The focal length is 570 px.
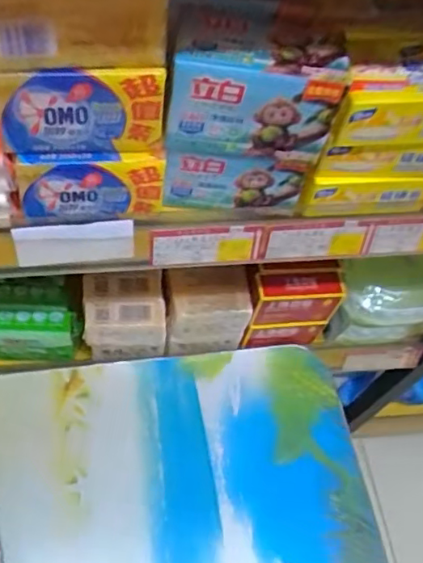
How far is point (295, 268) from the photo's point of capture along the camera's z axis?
2.123ft

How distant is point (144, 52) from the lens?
0.345 meters

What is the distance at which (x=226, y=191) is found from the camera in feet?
1.503

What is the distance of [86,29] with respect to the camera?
12.88 inches

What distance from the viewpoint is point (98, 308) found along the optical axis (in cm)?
60.7

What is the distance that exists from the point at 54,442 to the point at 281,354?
0.289 meters

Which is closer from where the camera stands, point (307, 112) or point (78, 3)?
point (78, 3)

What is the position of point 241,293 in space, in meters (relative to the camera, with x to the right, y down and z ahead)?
(0.032, 0.014, 0.636)

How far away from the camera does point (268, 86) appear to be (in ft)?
1.216

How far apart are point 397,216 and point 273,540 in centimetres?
34.5

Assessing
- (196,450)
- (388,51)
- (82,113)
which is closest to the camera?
(82,113)

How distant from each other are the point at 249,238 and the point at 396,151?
0.416ft

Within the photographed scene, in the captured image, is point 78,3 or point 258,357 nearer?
point 78,3

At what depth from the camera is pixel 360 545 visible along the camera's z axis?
0.585m

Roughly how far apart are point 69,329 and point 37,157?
26.9 cm

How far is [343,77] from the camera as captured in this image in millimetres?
373

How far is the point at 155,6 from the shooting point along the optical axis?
1.055 feet

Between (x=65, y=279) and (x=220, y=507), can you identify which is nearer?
(x=220, y=507)

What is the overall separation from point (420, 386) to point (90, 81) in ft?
2.824

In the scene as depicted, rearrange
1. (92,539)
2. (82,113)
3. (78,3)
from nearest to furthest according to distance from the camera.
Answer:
1. (78,3)
2. (82,113)
3. (92,539)

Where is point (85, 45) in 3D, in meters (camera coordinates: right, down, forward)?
(-0.074, -0.137, 0.336)

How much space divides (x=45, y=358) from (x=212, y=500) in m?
0.254

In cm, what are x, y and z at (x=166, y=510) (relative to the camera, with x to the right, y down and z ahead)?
(-4.7, 24.0, 58.0)
